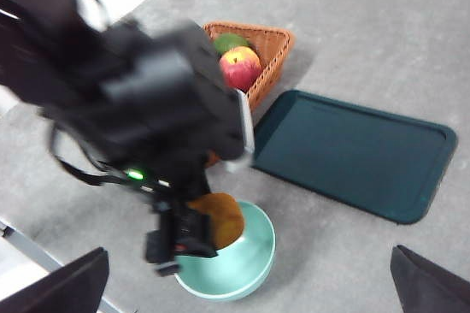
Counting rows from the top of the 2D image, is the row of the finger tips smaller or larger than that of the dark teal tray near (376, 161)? The row number is larger for the finger tips.
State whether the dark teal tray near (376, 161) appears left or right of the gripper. For the dark teal tray, it's right.
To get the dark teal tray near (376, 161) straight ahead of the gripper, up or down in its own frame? It's down in the gripper's frame.
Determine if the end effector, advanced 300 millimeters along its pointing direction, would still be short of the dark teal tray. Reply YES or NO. YES
